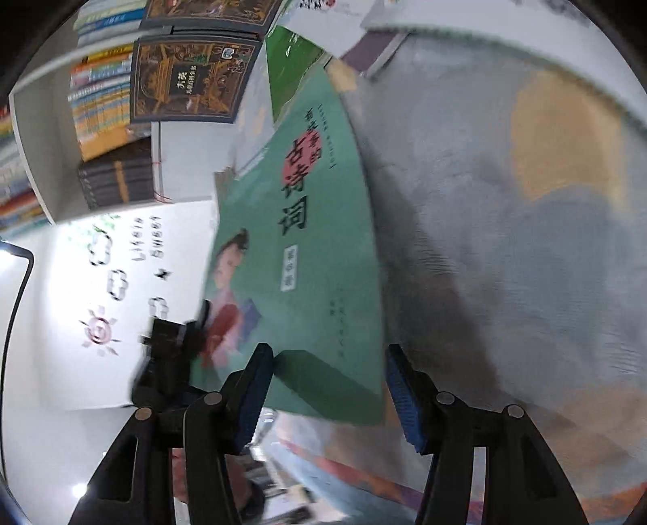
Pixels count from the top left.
(1) The point at (515, 219) and the point at (392, 123): which one is nearer to the camera?
Solution: point at (515, 219)
(2) The point at (476, 293) and the point at (319, 479): which one is nearer to the camera?
Solution: point at (476, 293)
(3) The point at (395, 169) and the point at (140, 301): which one is nearer to the camera?
Solution: point at (395, 169)
(4) Checking: how far is the point at (175, 292) from my camera right now? Measure in inches.
Solution: 60.2
(5) Give the 3D distance separating the point at (319, 479) and the point at (175, 292). Measure in inches.
Solution: 65.4
